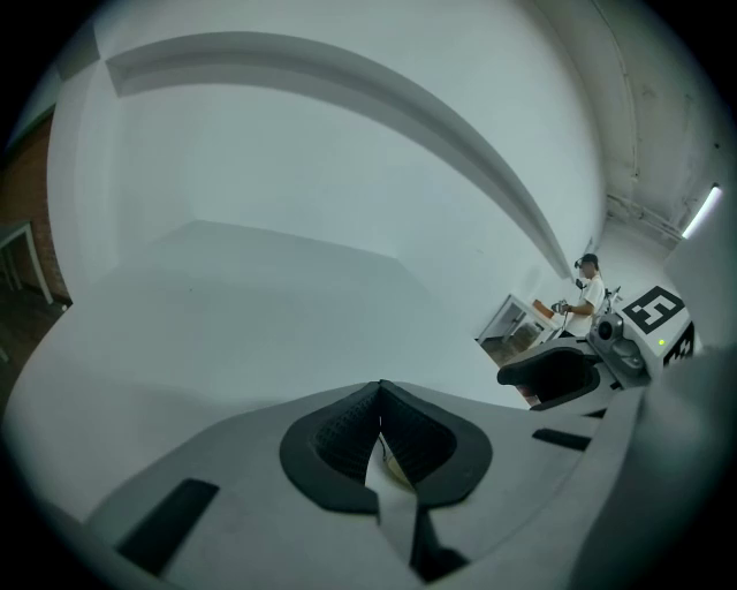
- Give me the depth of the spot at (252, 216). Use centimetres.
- 67.1cm
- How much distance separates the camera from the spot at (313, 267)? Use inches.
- 22.0in
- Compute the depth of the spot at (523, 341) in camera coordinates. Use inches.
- 99.4in
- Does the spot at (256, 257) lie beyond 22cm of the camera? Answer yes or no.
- yes
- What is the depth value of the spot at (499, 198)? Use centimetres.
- 100.6cm
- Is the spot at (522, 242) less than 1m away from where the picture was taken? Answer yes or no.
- no
